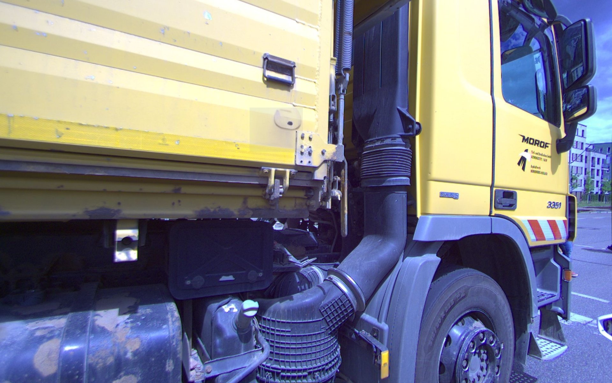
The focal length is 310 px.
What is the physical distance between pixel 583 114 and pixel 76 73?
286cm

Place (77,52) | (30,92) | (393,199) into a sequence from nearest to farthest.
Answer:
(30,92) < (77,52) < (393,199)

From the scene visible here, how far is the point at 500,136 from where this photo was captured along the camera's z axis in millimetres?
1938

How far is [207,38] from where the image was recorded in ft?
3.40

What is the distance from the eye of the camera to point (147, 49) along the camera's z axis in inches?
47.9

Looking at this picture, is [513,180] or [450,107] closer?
[450,107]

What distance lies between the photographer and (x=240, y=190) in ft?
4.61

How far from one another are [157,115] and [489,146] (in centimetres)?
178

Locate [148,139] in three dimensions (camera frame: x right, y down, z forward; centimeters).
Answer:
(-64, -21, 125)

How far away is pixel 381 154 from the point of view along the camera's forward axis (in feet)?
5.57

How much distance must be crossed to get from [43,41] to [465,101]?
1.75 m

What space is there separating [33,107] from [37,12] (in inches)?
11.5

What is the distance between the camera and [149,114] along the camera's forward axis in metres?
1.25

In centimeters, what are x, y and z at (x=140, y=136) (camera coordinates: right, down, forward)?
(-66, -21, 123)

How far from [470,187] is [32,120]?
1851mm

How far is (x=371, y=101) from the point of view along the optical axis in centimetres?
177

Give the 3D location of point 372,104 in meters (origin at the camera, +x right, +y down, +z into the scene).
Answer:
(0.36, -0.48, 1.75)

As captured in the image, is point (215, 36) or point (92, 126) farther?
point (92, 126)

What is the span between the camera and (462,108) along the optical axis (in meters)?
1.77

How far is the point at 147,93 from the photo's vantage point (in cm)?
125

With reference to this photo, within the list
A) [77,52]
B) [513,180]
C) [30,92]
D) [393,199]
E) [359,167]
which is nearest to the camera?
[30,92]

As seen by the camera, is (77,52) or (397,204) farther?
(397,204)

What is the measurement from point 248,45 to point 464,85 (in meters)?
1.09
